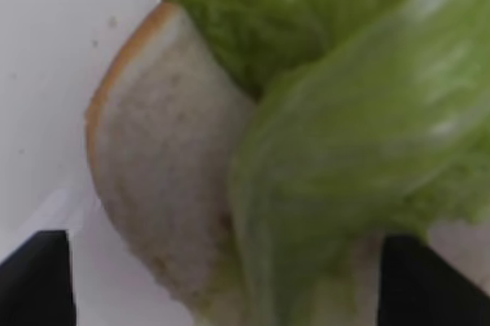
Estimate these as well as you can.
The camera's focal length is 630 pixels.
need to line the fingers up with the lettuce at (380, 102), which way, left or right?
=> right
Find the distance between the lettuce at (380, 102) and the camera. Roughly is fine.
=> 91 millimeters
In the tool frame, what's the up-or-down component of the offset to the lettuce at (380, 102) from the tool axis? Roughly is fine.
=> 42 millimeters up
